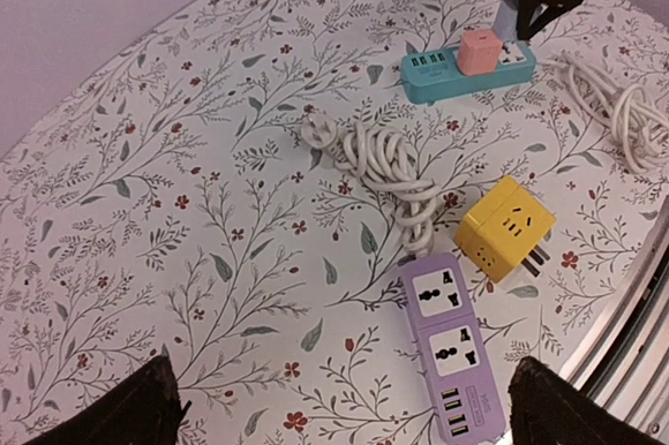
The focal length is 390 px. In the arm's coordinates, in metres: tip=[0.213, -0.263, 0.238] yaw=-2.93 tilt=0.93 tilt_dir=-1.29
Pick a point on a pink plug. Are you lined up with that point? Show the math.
Pink plug: at (480, 48)
Spot straight below the gripper: (368, 380)
Error right in the image ≈ 0.121 m
Error up in the image ≈ 0.294 m
Image right, in the arm's axes = (cos(yaw), sin(yaw)) = (cos(-2.93), sin(-2.93)) = (-0.978, -0.210)
Image up, in the arm's axes = (-sin(yaw), cos(yaw)) = (0.210, -0.978)
Move = error right * image right + error up * image up = 0.121 * (-0.978, -0.210) + 0.294 * (0.210, -0.978) = (-0.057, -0.313) m
Goal = tip + move = (0.213, -0.263) + (-0.057, -0.313) = (0.156, -0.576) m
Distance to move = sqrt((-0.057)^2 + (-0.313)^2) = 0.318 m
Lined up (within 0.02 m)? 0.318 >= 0.02, so no
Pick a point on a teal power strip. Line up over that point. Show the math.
Teal power strip: at (431, 75)
Spot straight below the gripper: (368, 380)
Error right in the image ≈ 0.075 m
Error up in the image ≈ 0.295 m
Image right, in the arm's axes = (cos(yaw), sin(yaw)) = (cos(-2.93), sin(-2.93)) = (-0.978, -0.210)
Image up, in the arm's axes = (-sin(yaw), cos(yaw)) = (0.210, -0.978)
Move = error right * image right + error up * image up = 0.075 * (-0.978, -0.210) + 0.295 * (0.210, -0.978) = (-0.011, -0.304) m
Goal = tip + move = (0.213, -0.263) + (-0.011, -0.304) = (0.202, -0.567) m
Distance to move = sqrt((-0.011)^2 + (-0.304)^2) = 0.304 m
Lined up before the move (within 0.02 m)? 0.304 >= 0.02, so no
